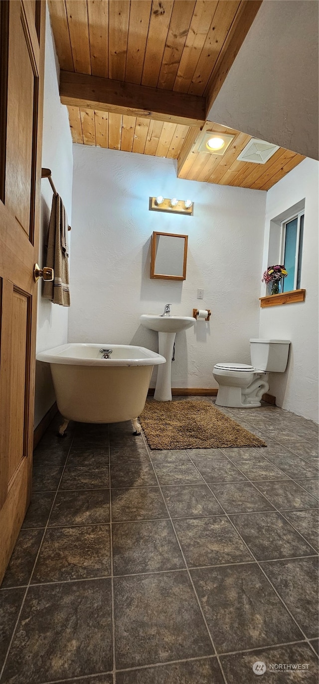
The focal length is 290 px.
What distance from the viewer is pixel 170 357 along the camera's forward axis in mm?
2752

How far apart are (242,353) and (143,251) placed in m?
1.52

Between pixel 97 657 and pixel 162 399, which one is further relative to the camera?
pixel 162 399

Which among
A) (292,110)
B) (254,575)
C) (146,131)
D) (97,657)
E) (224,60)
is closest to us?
(97,657)

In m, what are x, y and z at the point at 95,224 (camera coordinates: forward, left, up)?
(2.83, 0.62, 1.14)

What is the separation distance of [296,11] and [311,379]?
2.12m

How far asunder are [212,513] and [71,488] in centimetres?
58

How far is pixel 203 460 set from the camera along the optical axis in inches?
60.5

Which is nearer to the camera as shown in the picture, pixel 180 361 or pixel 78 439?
pixel 78 439

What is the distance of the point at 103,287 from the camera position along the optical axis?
286cm

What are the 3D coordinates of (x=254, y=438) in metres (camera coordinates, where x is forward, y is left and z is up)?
(1.85, -0.60, -0.61)

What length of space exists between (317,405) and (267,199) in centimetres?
222

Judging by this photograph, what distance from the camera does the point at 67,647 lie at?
607 millimetres

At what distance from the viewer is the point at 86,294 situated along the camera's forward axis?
2.82 m

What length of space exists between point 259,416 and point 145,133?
264 centimetres

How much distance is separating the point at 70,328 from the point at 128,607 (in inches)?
93.7

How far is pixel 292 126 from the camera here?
1.49 metres

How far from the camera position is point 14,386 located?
33.3 inches

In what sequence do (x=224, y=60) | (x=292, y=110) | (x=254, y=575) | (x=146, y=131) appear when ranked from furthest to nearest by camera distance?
(x=146, y=131) → (x=224, y=60) → (x=292, y=110) → (x=254, y=575)

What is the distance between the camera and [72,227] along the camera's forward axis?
2.78 metres

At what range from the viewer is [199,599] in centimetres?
73

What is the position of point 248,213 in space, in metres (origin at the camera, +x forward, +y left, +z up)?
(3.15, -0.97, 1.39)

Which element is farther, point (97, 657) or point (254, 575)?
point (254, 575)
